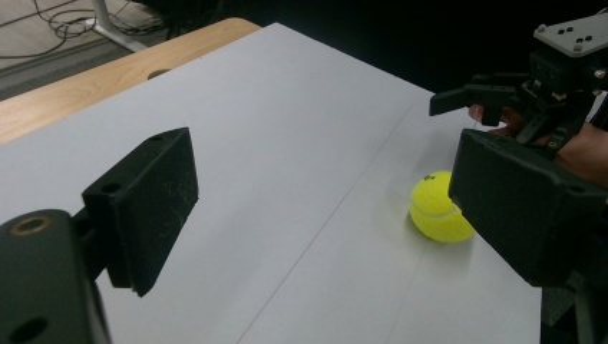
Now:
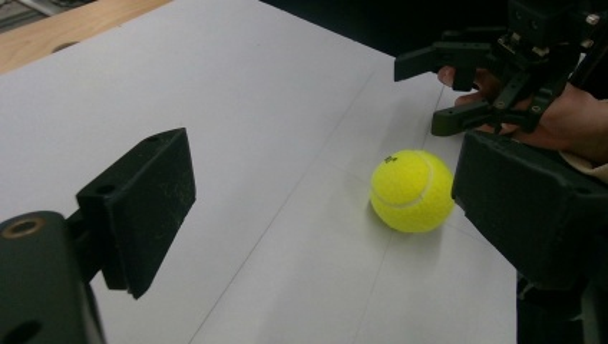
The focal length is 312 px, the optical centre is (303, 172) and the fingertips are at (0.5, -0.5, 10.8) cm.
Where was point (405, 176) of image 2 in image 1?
[441, 191]
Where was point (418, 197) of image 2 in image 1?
[452, 209]
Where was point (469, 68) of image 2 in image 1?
[497, 106]
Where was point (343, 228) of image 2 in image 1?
[385, 234]
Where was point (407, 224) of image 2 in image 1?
[442, 233]
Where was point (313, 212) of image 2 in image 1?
[359, 219]
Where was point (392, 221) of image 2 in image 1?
[428, 230]
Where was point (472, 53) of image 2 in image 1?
[499, 95]
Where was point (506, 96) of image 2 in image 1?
[527, 133]
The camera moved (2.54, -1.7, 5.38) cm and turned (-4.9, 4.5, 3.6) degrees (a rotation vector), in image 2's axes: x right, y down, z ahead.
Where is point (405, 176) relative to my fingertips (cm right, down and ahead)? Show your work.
In image 1: (441, 191)
Lens distortion: small
Without the rotation = (441, 191) rotated by (4.9, -4.5, -3.6) degrees = (413, 156)
Parallax in y = 156 - 176 = -20 px
Pixels from centre = 156 - 172 = -16 px
Depth = (focal length * move down - pixels from centre * move ahead) / parallax = (312 * (-1.7) - (-16) * 5.38) / (-20) = (-530.4 - (-86.08)) / (-20) = -444.32 / (-20) = 22.2 cm
Right of the camera = (x - centre x) * depth / focal length = (405 - 303) * 22.2 / 312 = 7.3 cm
Down from the camera = (y - centre y) * depth / focal length = (176 - 172) * 22.2 / 312 = 0.3 cm
Offset = (right, down, depth) - fingertips = (7.3, 0.3, 22.2) - (0.5, -0.5, 10.8) = (6.8, 0.8, 11.4) cm
Is that point where the fingertips would close? no
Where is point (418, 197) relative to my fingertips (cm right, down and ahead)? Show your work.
In image 1: (452, 209)
Lens distortion: small
Without the rotation = (452, 209) rotated by (4.9, -4.5, -3.6) degrees = (423, 173)
Parallax in y = 173 - 197 = -24 px
Pixels from centre = 173 - 172 = 1 px
Depth = (focal length * move down - pixels from centre * move ahead) / parallax = (312 * (-1.7) - 1 * 5.38) / (-24) = (-530.4 - 5.38) / (-24) = -535.78 / (-24) = 22.3 cm
Right of the camera = (x - centre x) * depth / focal length = (418 - 303) * 22.3 / 312 = 8.2 cm
Down from the camera = (y - centre y) * depth / focal length = (197 - 172) * 22.3 / 312 = 1.8 cm
Offset = (right, down, depth) - fingertips = (8.2, 1.8, 22.3) - (0.5, -0.5, 10.8) = (7.7, 2.3, 11.5) cm
Is that point where the fingertips would close? no
